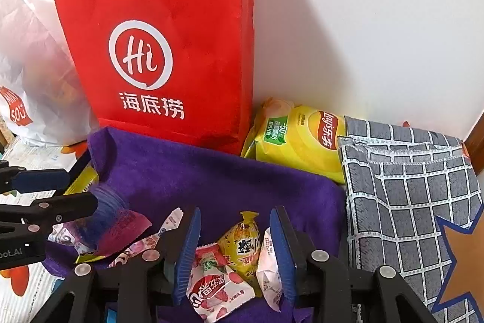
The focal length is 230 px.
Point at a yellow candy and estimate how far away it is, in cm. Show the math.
Position in the image: (244, 241)
Opposite edges: (222, 254), (259, 254)
Apparent size = 259 - 222 = 37 px
Actual size ≈ 3.2 cm
Distance from the camera = focal length × actual size / apparent size = 230 × 3.2 / 37 = 19.9 cm
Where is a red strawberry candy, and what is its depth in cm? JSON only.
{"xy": [221, 293], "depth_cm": 17.2}
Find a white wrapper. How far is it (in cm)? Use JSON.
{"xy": [268, 269], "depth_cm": 18.0}
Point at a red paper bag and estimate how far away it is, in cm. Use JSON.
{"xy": [163, 48], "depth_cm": 19.8}
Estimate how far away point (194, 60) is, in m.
0.201
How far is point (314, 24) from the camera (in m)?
0.249
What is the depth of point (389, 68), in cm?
26.1
